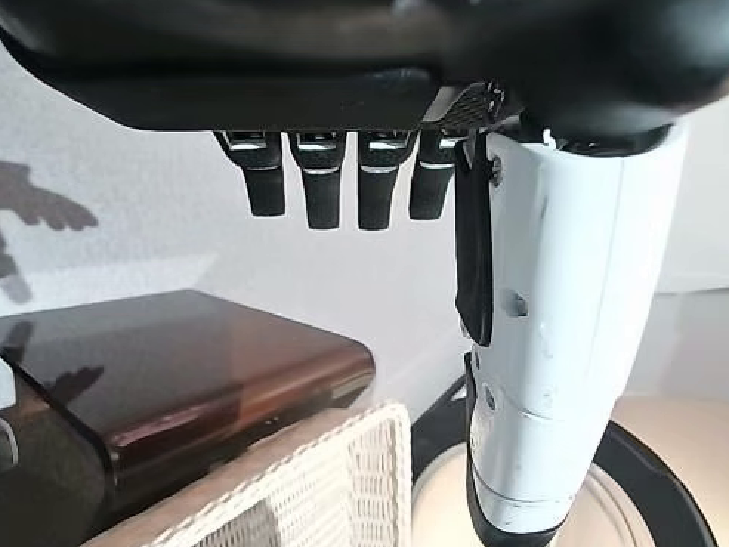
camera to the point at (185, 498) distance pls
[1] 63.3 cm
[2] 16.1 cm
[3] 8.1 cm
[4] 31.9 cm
4

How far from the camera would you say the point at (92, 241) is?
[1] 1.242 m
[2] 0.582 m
2

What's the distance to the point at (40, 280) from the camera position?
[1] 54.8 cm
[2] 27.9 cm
1

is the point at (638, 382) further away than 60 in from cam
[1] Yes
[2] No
2

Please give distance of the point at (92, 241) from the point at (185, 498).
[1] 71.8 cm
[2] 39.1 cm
2

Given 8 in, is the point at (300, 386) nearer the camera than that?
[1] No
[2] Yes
1

